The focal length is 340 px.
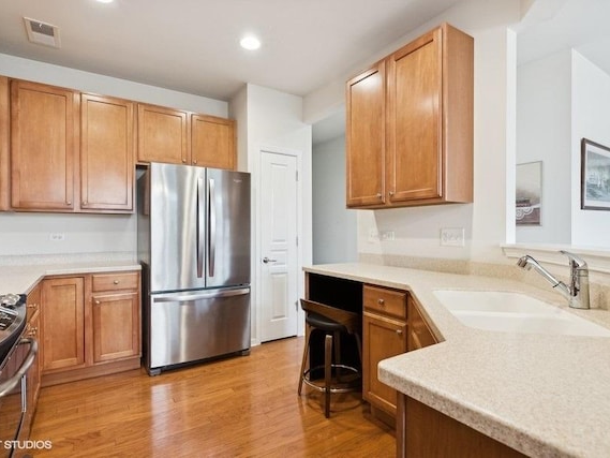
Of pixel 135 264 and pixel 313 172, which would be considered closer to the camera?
pixel 135 264

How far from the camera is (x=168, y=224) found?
2.86 m

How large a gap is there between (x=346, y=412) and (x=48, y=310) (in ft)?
7.56

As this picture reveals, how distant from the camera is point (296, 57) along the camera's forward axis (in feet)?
9.90

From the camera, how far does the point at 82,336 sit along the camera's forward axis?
2.70 m

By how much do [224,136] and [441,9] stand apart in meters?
2.29

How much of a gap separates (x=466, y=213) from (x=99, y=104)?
314cm

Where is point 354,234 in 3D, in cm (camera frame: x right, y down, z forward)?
(76, 8, 532)

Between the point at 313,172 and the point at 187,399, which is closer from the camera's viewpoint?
the point at 187,399

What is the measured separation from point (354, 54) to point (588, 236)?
2592 mm

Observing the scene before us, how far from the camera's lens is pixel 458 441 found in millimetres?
664

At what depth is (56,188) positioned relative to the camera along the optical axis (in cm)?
287

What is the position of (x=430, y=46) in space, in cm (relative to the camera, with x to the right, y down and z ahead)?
(76, -110, 208)

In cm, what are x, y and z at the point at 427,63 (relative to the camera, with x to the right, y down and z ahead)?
(75, -101, 211)

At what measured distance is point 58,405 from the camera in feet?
7.61

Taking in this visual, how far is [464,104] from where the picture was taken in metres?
2.15

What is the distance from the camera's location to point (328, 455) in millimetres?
1817

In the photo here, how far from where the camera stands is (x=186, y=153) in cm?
343

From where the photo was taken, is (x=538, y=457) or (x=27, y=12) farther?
(x=27, y=12)

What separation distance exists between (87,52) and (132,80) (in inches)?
23.3

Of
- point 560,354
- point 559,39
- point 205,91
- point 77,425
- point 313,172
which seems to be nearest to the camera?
point 560,354

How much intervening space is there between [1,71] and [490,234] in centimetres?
404

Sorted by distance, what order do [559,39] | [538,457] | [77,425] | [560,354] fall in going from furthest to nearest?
1. [559,39]
2. [77,425]
3. [560,354]
4. [538,457]
